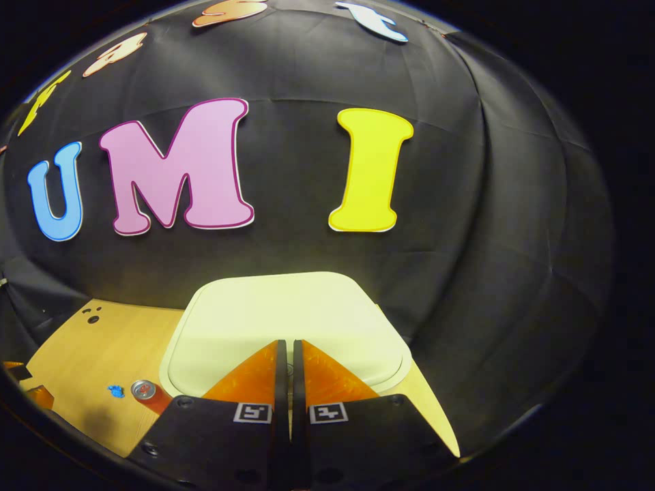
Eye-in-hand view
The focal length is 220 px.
nearest to cam (the spot at pixel (357, 108)|the spot at pixel (170, 269)) = The spot at pixel (357, 108).
farther target (the spot at pixel (383, 191), the spot at pixel (226, 187)) = The spot at pixel (383, 191).
depth to the spot at pixel (282, 93) = 310 millimeters.
distance camera to the spot at pixel (379, 219) = 473 millimeters.
distance camera to the spot at pixel (342, 204) = 441 millimeters.
